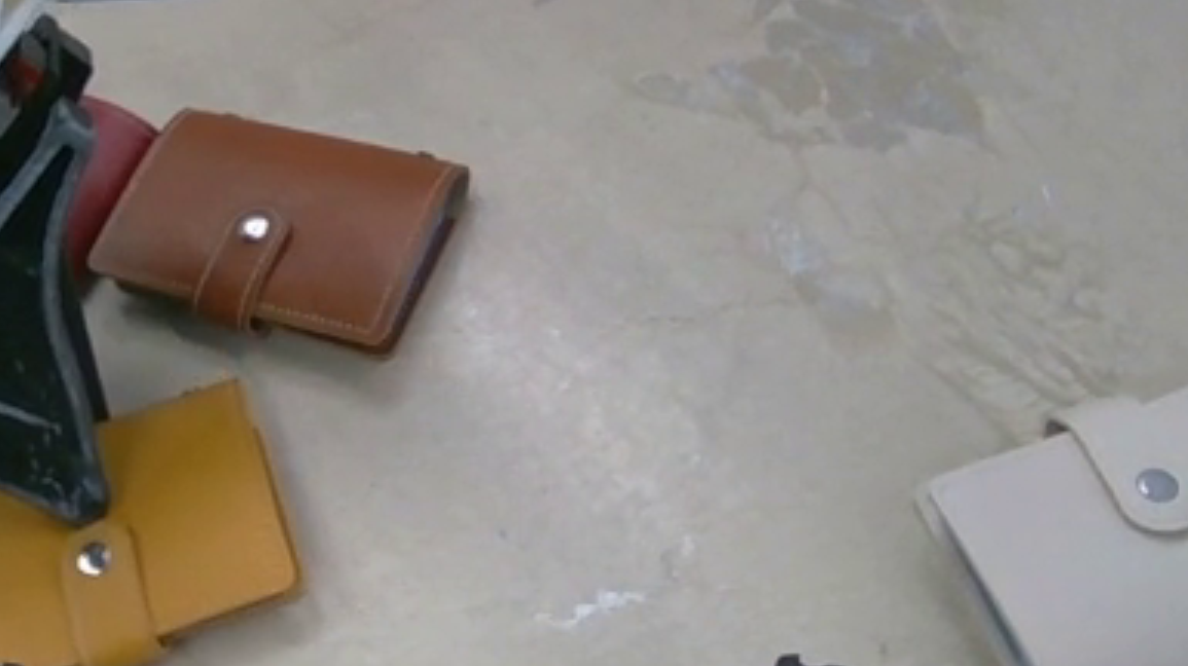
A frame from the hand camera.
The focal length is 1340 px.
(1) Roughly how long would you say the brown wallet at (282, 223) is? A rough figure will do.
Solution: 11 cm
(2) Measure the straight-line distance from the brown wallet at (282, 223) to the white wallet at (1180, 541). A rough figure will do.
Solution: 27 cm
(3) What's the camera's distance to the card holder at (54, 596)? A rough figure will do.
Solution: 37 cm
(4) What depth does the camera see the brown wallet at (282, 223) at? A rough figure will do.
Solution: 43 cm
